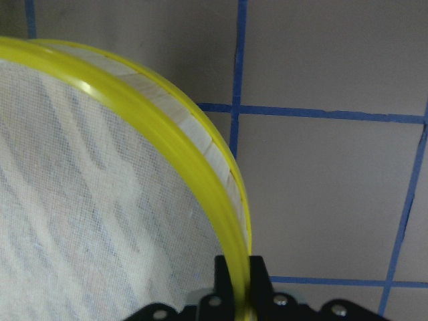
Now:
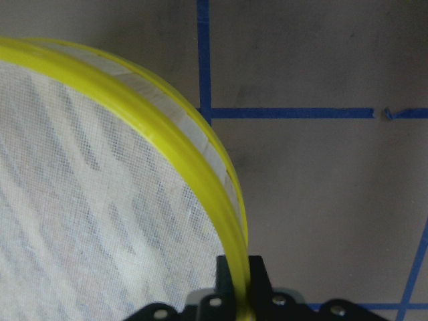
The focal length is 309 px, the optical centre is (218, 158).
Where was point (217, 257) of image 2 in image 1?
moved
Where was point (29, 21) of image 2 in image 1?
out of view
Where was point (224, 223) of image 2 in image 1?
moved
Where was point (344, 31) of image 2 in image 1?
[134, 41]
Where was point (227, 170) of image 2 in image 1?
moved
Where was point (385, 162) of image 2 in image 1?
hidden
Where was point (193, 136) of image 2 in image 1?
moved
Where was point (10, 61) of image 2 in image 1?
moved
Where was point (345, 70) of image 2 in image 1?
hidden
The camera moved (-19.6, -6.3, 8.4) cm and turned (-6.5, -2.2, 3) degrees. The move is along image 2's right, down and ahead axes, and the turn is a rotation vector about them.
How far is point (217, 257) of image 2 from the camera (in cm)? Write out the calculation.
In image 1: it moved, so can't triangulate
Depth by eye ≈ 15.4 cm
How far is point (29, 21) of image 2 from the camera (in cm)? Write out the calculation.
In image 1: out of view, so can't triangulate
Depth by eye ≈ 25.7 cm
